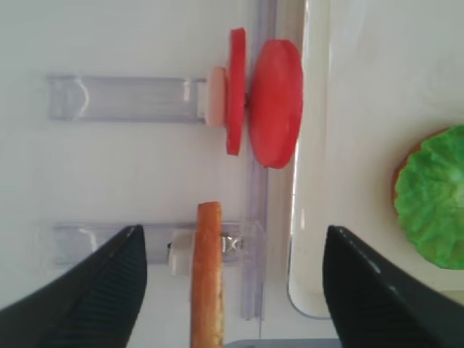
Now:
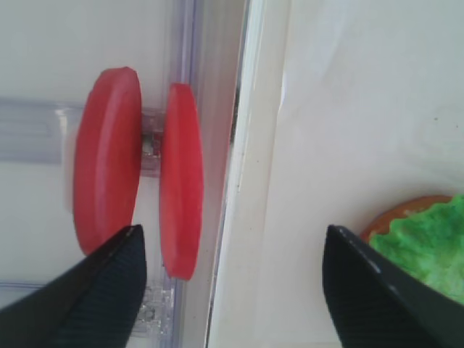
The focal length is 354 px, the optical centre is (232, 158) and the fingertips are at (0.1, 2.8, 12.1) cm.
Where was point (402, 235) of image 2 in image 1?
[432, 150]
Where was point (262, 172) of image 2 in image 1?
[319, 119]
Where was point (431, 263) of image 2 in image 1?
[458, 176]
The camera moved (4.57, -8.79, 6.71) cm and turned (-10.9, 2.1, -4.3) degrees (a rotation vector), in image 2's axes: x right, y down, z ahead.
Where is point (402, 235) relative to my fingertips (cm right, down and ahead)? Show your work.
Same point in image 1: (432, 150)
Lens distortion: small
Without the rotation = (432, 150) rotated by (10.9, -2.1, 4.3) degrees = (421, 97)
Shift in y = 97 - 235 = -138 px
Pixels from centre = 97 - 158 = -61 px
Depth = (focal length · move down - pixels from centre · move ahead) / shift = (354 · (-8.79) - (-61) · 6.71) / (-138) = (-3111.66 - (-409.31)) / (-138) = -2702.35 / (-138) = 19.6 cm
Right of the camera = (x - centre x) · depth / focal length = (402 - 232) · 19.6 / 354 = 9.4 cm
Down from the camera = (y - centre y) · depth / focal length = (235 - 158) · 19.6 / 354 = 4.3 cm
From the fingertips = (right, down, depth) - fingertips = (9.4, 4.3, 19.6) - (0.1, 2.8, 12.1) = (9.3, 1.5, 7.5) cm
Between the fingers? no
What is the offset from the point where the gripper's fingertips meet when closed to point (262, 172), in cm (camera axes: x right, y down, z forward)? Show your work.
Same point in image 1: (319, 119)
Lens distortion: small
Without the rotation = (319, 119) rotated by (10.9, -2.1, 4.3) degrees = (314, 56)
Shift in y = 56 - 172 = -116 px
Pixels from centre = 56 - 158 = -102 px
Depth = (focal length · move down - pixels from centre · move ahead) / shift = (354 · (-8.79) - (-102) · 6.71) / (-116) = (-3111.66 - (-684.42)) / (-116) = -2427.24 / (-116) = 20.9 cm
Right of the camera = (x - centre x) · depth / focal length = (262 - 232) · 20.9 / 354 = 1.8 cm
Down from the camera = (y - centre y) · depth / focal length = (172 - 158) · 20.9 / 354 = 0.8 cm
From the fingertips = (right, down, depth) - fingertips = (1.8, 0.8, 20.9) - (0.1, 2.8, 12.1) = (1.7, -2.0, 8.8) cm
Between the fingers? no
